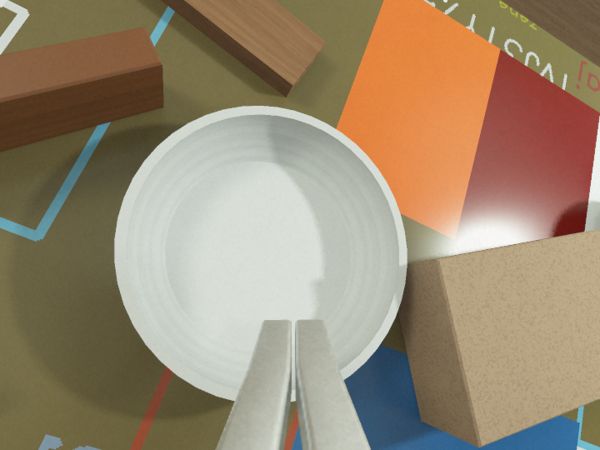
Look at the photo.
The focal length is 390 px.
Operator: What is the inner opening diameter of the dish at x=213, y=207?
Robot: 10.2 centimeters
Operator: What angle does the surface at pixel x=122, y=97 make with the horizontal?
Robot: 90°
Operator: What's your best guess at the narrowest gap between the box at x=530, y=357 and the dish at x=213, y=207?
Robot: 0.5 centimeters
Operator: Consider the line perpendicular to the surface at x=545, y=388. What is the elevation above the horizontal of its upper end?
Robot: 90°
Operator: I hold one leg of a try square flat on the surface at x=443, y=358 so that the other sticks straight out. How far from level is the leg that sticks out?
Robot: 0°
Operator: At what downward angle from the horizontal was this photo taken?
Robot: 69°
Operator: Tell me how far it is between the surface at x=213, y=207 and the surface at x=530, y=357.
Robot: 13.9 centimeters
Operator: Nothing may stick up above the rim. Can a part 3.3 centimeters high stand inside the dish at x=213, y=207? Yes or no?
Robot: No
